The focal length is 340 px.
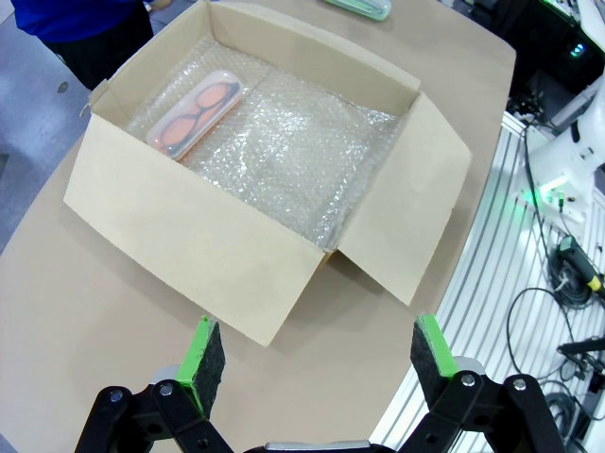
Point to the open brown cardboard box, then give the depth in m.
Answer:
(189, 245), 0.362 m

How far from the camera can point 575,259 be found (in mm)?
598

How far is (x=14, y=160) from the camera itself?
1343 mm

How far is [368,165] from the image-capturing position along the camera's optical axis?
44.3 cm

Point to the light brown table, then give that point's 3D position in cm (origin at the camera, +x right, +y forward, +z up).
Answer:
[57,311], at (-33.5, 37.6, -11.0)

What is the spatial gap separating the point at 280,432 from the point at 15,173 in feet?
6.04

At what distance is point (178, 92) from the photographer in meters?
0.47

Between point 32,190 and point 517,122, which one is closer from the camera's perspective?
point 517,122

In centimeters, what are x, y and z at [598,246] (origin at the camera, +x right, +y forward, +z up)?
(80.4, 67.6, -4.1)

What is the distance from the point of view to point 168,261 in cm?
36.9

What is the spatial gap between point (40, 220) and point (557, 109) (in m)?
2.67

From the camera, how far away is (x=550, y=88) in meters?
1.84

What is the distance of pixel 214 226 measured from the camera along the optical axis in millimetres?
353

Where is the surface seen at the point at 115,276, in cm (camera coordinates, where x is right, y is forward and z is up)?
(-24.5, 40.2, -5.8)

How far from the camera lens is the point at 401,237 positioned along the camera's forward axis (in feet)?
1.22

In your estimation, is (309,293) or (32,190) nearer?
(309,293)

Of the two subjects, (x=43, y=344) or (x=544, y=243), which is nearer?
(x=43, y=344)

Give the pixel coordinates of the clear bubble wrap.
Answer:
(293, 160)

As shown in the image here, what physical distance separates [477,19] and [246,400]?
1934 mm

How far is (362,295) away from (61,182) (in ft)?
1.54
